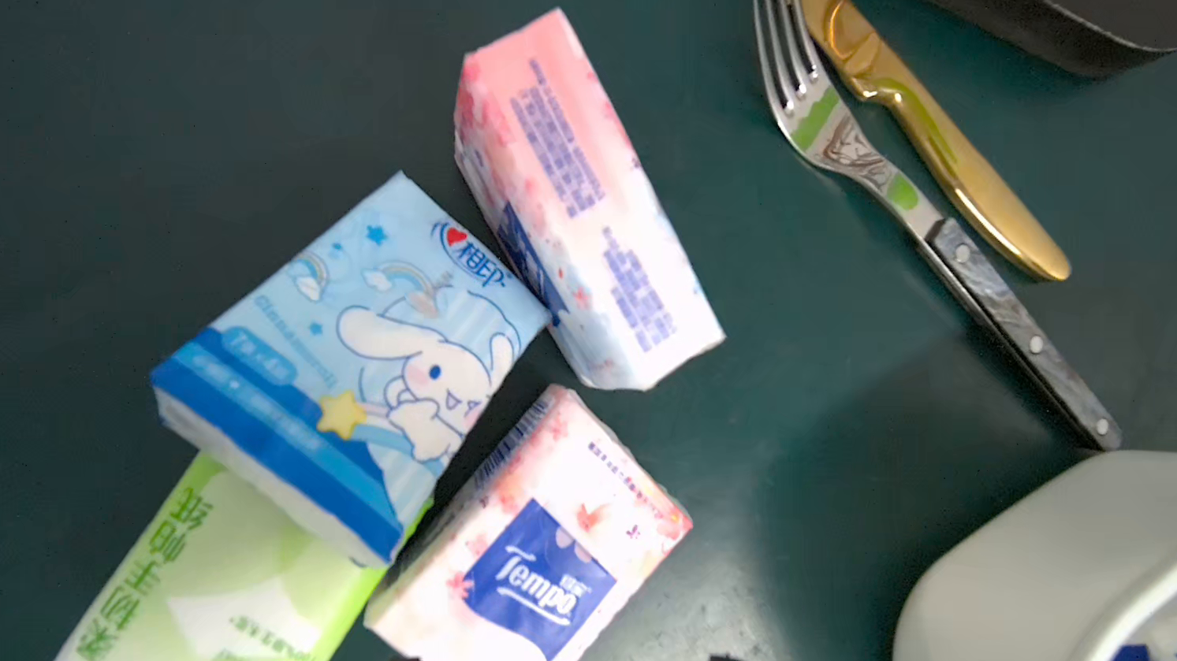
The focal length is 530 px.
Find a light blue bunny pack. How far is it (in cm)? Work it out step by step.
Location: (335, 384)
Opposite edges: (257, 487), (454, 223)
Size in the image = √((454 − 257)² + (487 − 223)²) = 329 px
Physical size ≈ 6.8 cm
Distance = focal length × physical size ÷ size in the image = 530 × 6.8 ÷ 329 = 11.0 cm
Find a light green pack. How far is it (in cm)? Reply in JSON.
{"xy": [203, 640], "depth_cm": 11.9}
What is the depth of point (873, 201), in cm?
18.5
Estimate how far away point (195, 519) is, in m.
0.118
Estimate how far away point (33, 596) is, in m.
0.136
